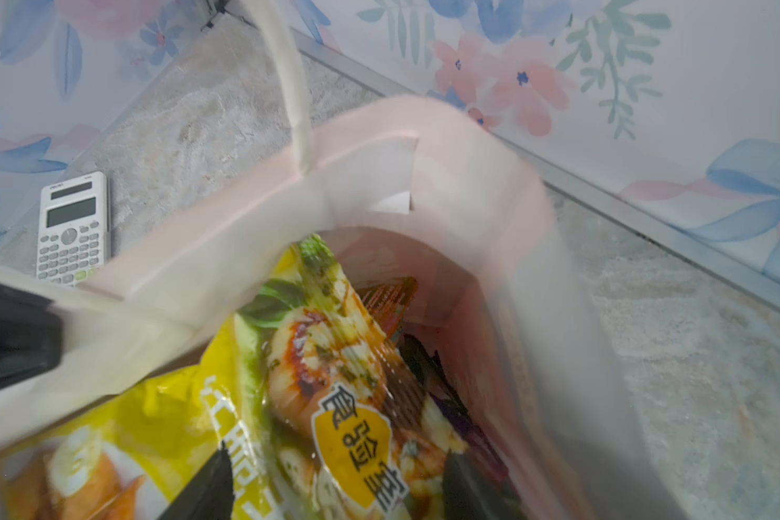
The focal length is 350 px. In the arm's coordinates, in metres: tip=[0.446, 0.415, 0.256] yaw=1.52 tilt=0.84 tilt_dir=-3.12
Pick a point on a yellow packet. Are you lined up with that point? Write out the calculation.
Yellow packet: pixel (166, 407)
Where the gripper would land if lowered straight down: (334, 471)
Offset right in the image ≈ -0.058 m
Offset up in the image ≈ 0.016 m
Image right, in the arm's axes = (cos(yaw), sin(yaw)) = (cos(1.52), sin(1.52)) = (0.051, 0.999)
Image up, in the arm's axes = (-sin(yaw), cos(yaw)) = (-0.999, 0.051)
Move = offset right × image right + offset up × image up = -0.058 × (0.051, 0.999) + 0.016 × (-0.999, 0.051) = (-0.019, -0.057) m
Goal = tip + move = (0.446, 0.415) + (-0.019, -0.057) = (0.427, 0.358) m
Length of the move = √((-0.019)² + (-0.057)²) = 0.060 m
Lined up (within 0.02 m)? 0.060 ≥ 0.02, so no
